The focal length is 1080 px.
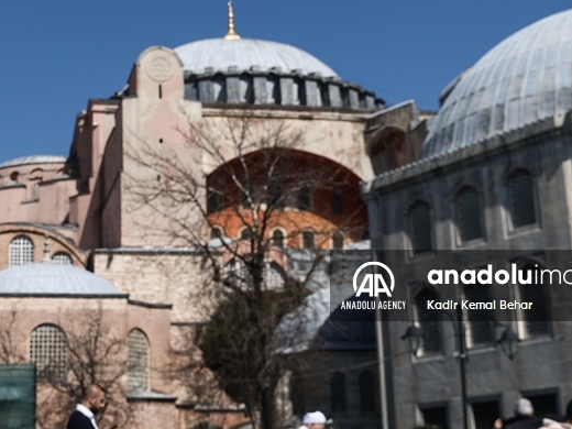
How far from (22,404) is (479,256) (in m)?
12.7

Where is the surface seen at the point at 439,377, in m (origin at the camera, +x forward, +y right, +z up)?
(29.35, 4.11, -4.38)

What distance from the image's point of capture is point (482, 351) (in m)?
28.5

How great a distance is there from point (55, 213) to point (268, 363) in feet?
85.7

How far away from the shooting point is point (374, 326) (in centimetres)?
3565

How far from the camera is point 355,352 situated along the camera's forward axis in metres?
35.6

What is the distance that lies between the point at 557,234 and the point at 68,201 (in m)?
26.9

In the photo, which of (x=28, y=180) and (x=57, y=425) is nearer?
(x=57, y=425)

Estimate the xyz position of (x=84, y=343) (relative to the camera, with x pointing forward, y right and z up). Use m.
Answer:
(33.13, -6.21, -3.97)

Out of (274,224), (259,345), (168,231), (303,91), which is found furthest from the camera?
(303,91)

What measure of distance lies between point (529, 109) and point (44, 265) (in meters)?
16.9

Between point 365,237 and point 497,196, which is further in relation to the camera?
point 365,237

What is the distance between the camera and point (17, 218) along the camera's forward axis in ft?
169

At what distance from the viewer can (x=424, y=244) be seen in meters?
30.7

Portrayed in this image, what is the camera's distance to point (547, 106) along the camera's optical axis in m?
30.7

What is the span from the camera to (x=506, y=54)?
34.2 metres

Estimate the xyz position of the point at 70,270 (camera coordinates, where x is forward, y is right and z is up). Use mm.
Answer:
(36520, -7324, -1891)

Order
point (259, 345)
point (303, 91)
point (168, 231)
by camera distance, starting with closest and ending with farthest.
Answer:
point (259, 345), point (168, 231), point (303, 91)

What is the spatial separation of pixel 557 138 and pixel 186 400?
48.6 ft

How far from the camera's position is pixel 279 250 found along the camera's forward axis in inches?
1186

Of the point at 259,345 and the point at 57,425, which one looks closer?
the point at 259,345

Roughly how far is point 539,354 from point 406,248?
17.6ft

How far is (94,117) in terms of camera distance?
1781 inches
